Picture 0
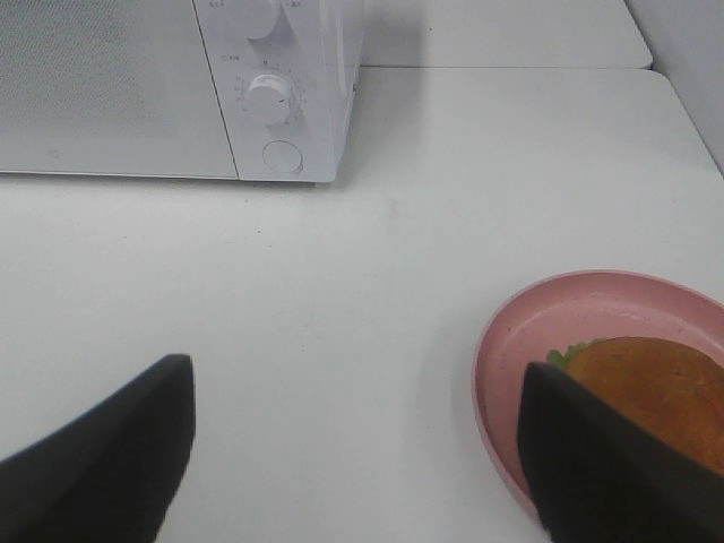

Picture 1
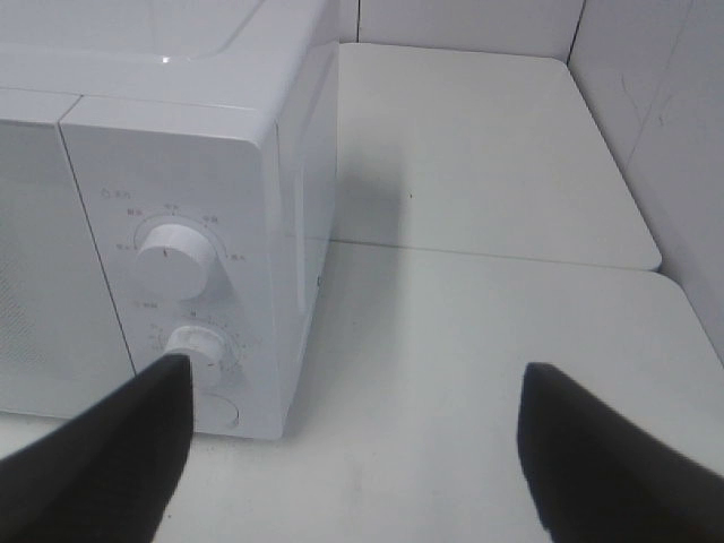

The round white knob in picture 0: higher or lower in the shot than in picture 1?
higher
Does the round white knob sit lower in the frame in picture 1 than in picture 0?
yes
